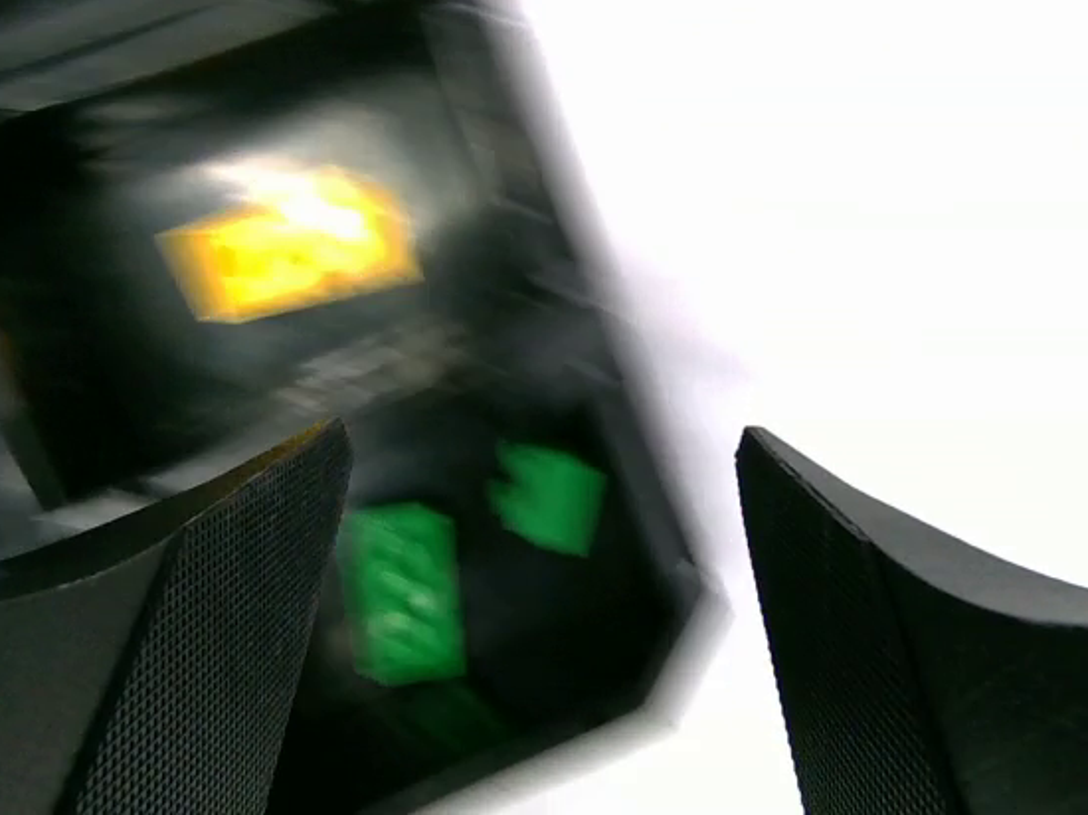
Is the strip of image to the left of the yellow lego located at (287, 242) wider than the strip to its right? No.
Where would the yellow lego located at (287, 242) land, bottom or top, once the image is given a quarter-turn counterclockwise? Bottom.
